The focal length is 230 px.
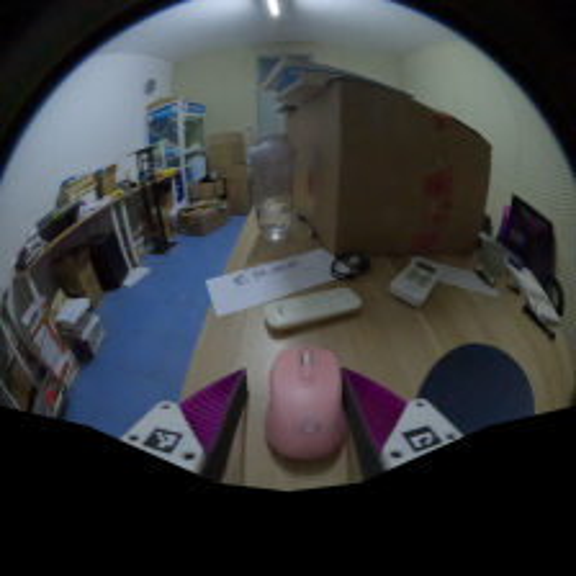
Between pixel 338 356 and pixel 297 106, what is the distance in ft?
1.809

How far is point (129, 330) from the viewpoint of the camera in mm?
1196

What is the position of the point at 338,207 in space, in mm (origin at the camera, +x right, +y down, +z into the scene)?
(78, -126, 332)

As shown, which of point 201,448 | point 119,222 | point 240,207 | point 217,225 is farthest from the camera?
point 240,207

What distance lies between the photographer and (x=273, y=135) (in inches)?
13.71

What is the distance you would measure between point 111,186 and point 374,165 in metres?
2.383

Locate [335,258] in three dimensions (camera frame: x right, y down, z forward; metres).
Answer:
(0.079, -0.048, 0.369)

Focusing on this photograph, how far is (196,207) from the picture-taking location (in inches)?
97.24

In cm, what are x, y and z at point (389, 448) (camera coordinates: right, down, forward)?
(4.1, 6.5, 6.5)

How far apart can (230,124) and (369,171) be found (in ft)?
11.815

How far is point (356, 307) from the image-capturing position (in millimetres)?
267

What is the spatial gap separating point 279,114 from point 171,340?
11.054 feet

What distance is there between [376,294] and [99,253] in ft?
6.790

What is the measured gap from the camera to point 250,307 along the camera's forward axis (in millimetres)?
291

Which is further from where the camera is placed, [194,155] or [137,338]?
[194,155]

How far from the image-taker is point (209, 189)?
268.4 centimetres

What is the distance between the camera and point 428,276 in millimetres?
315

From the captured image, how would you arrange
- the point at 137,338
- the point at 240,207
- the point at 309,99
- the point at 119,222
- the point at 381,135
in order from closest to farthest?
the point at 381,135 < the point at 309,99 < the point at 137,338 < the point at 119,222 < the point at 240,207

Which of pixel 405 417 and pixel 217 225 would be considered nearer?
pixel 405 417

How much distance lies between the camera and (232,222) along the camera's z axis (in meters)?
2.722

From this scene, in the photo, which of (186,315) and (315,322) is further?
(186,315)

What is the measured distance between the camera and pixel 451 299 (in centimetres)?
29.0

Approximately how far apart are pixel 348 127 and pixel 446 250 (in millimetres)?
339
